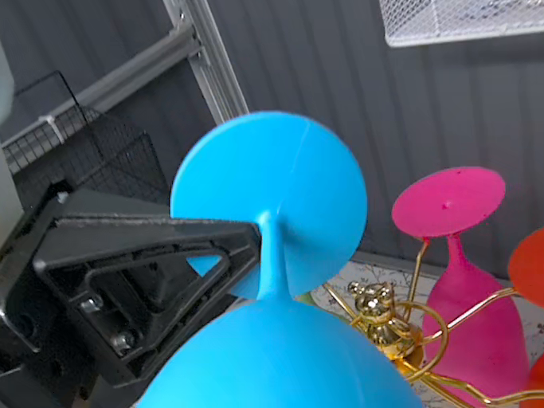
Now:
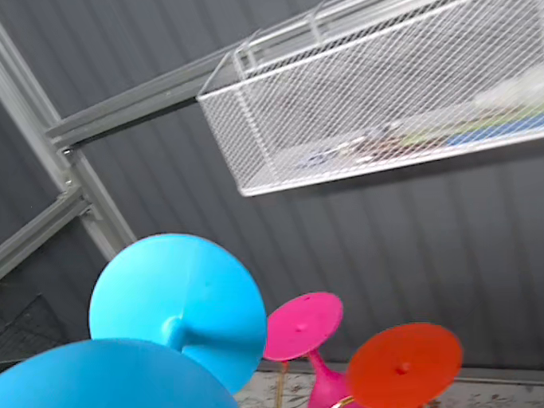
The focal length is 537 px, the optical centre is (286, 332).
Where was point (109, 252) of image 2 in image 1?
[214, 108]
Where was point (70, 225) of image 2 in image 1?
[178, 66]
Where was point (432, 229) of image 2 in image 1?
out of view
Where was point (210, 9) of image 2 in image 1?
out of view
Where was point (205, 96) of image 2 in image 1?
out of view
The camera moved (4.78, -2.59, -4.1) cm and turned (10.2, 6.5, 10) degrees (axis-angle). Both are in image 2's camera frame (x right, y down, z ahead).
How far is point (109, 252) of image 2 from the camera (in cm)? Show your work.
Match in image 1: (214, 108)
Lens distortion: small, but non-square pixels can throw off triangulation
Depth by eye ≈ 96.3 cm
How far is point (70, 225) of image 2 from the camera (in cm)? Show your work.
Match in image 1: (178, 66)
Lens distortion: small, but non-square pixels can throw off triangulation
Depth by eye ≈ 91.1 cm
